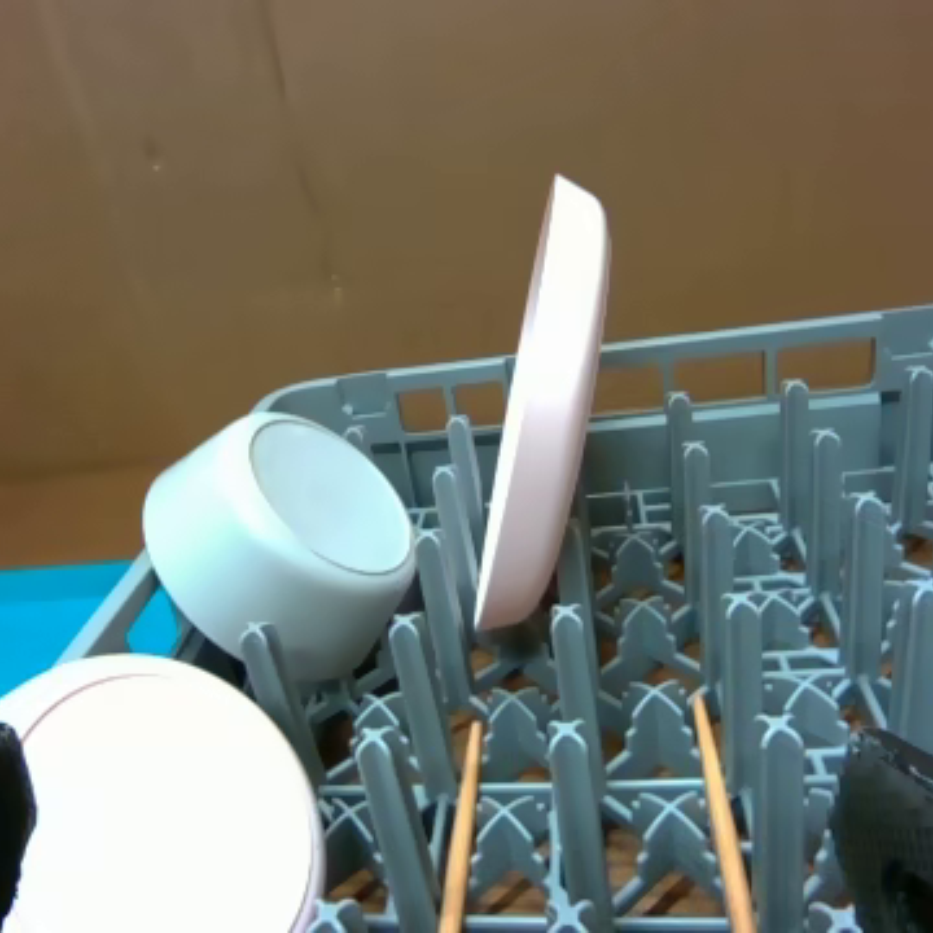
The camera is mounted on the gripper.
claw alignment to the chopsticks @ (462, 830) - 1 centimeter to the right, 16 centimeters down
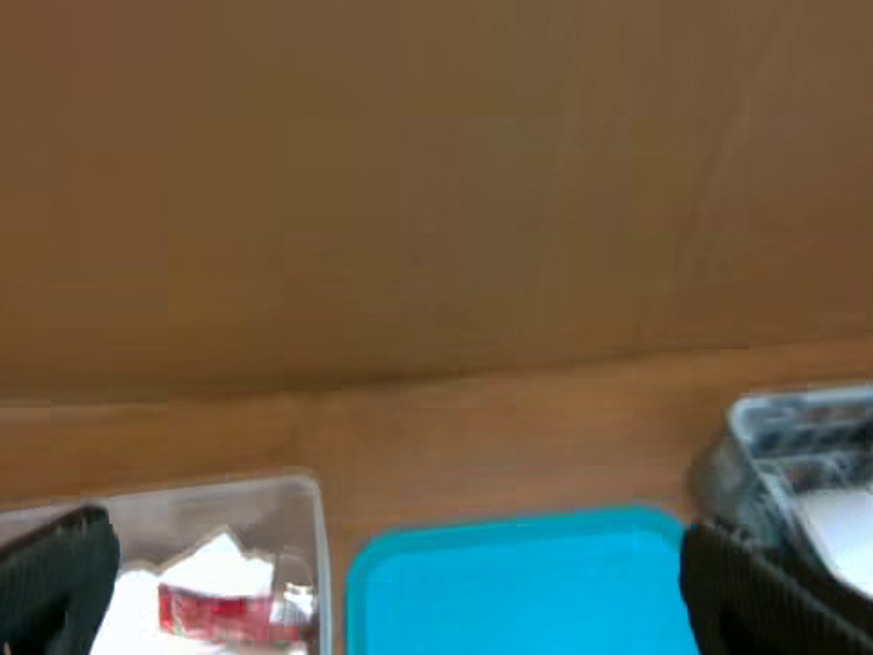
claw alignment to the red wrapper @ (235, 615) - 13 centimeters to the left, 33 centimeters down
